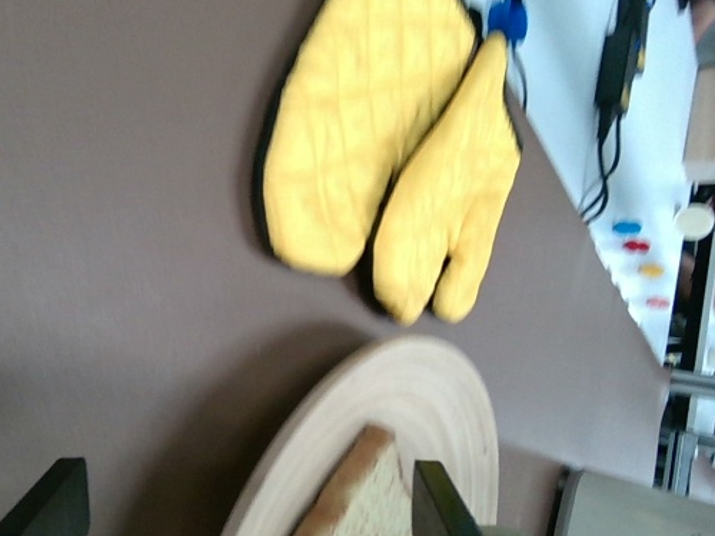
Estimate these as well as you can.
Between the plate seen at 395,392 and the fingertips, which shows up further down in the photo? The fingertips are further down in the photo.
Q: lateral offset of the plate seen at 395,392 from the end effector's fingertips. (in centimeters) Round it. Roughly 8 centimeters to the right.
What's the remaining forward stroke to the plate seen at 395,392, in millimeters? Roughly 165 millimeters ahead of the tips.
